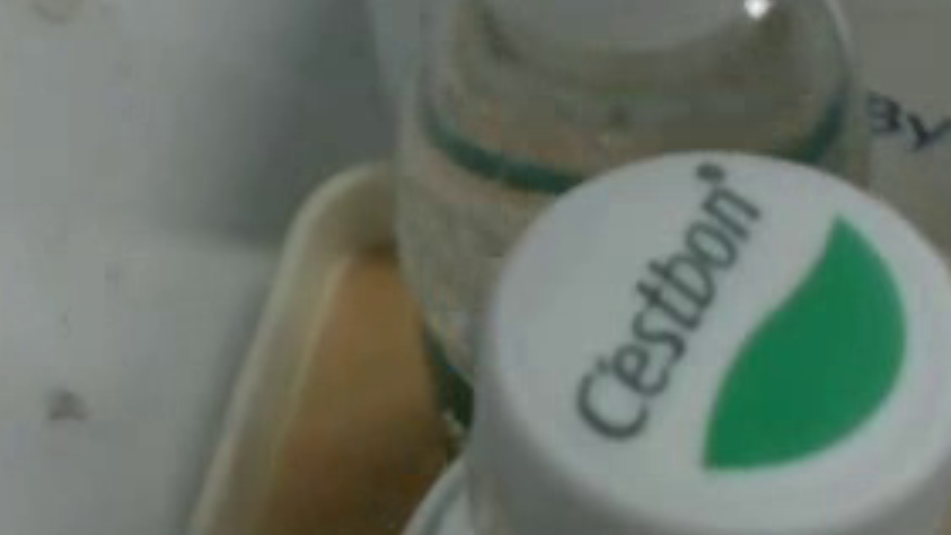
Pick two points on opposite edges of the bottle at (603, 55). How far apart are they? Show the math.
Real size ~ 4.9 cm
Endpoints: (405, 103), (830, 2)
Apparent size = sqrt((830 - 405)**2 + (103 - 2)**2) = 437 px
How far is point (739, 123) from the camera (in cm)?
21.6
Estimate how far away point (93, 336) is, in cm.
39.3
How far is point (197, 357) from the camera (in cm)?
38.8
